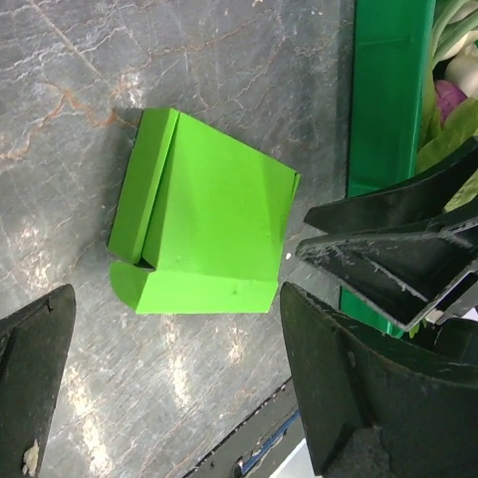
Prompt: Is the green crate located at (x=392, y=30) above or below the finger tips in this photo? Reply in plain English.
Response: In the photo, the green crate located at (x=392, y=30) is above the finger tips.

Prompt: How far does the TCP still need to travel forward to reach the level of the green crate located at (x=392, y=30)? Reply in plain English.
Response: 234 millimeters in the pointing direction.

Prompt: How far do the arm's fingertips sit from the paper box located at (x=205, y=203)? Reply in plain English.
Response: About 78 millimeters.

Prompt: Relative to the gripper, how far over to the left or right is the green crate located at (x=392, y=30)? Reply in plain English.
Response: It's 167 millimeters right.

